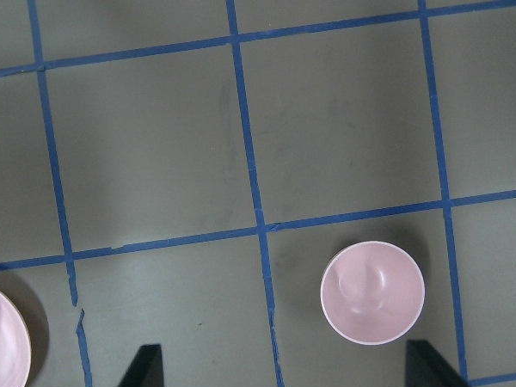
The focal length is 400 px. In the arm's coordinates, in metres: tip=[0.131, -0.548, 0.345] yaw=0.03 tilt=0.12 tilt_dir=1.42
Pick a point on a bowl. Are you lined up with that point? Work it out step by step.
Bowl: pixel (373, 283)
Where the gripper would land: (258, 257)
Gap right in the picture: about 0.145 m
Gap up in the picture: about -0.035 m
Picture right, in the arm's axes = (cos(yaw), sin(yaw)) = (cos(0.03), sin(0.03)) = (1.000, 0.030)
Picture up, in the arm's axes = (-sin(yaw), cos(yaw)) = (-0.030, 1.000)
Move = gap right * picture right + gap up * picture up = 0.145 * (1.000, 0.030) + (-0.035) * (-0.030, 1.000) = (0.146, -0.031) m
Target = tip + move = (0.131, -0.548) + (0.146, -0.031) = (0.277, -0.579) m
Distance to move = sqrt(0.146^2 + (-0.031)^2) = 0.149 m
Lined up (within 0.02 m)? 0.149 >= 0.02, so no
